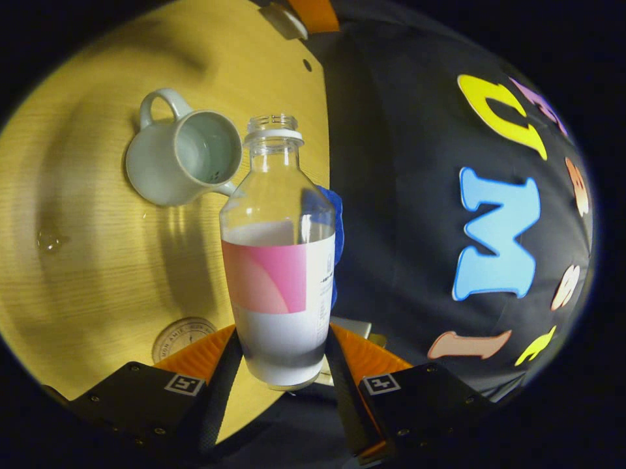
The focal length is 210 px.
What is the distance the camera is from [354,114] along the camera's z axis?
479 millimetres

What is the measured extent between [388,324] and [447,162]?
0.488m

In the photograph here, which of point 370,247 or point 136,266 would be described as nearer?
point 136,266

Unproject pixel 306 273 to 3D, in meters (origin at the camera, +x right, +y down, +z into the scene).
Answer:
(-0.002, 0.018, 0.082)

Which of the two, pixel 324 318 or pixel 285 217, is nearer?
pixel 285 217

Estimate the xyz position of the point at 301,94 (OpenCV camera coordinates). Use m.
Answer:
(-0.011, -0.362, 0.374)

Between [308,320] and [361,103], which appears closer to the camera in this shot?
[308,320]

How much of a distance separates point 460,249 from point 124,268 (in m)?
0.593

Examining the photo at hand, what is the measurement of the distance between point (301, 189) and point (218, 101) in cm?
23.4

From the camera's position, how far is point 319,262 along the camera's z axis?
85 mm

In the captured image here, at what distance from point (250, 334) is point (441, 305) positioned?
20.27 inches

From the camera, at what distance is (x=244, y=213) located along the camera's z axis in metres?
0.076

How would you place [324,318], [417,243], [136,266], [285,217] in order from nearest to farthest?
1. [285,217]
2. [324,318]
3. [136,266]
4. [417,243]

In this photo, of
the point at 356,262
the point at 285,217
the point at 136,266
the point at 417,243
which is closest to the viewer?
the point at 285,217

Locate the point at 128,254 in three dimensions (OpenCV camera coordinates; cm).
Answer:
(-15.8, 1.9, 12.7)

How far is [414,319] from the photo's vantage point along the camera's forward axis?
45.4 centimetres

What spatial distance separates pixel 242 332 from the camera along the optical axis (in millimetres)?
93

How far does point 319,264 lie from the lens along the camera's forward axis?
0.085 meters

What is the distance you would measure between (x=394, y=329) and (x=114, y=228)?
0.605m

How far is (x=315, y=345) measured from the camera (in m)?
0.097

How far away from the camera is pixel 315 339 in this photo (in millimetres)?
96

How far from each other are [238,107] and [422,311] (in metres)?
0.609

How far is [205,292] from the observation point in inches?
8.14
